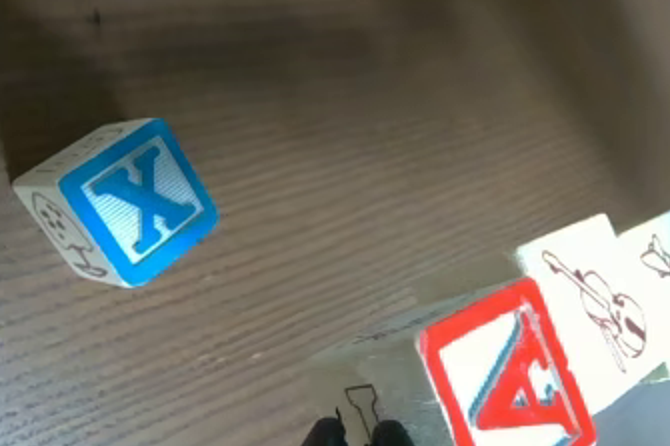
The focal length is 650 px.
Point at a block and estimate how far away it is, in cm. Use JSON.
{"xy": [119, 203], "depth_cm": 14.5}
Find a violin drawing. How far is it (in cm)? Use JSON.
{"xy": [611, 309], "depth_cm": 13.1}
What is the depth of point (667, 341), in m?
0.138
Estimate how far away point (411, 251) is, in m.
0.263
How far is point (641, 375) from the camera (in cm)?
13.2
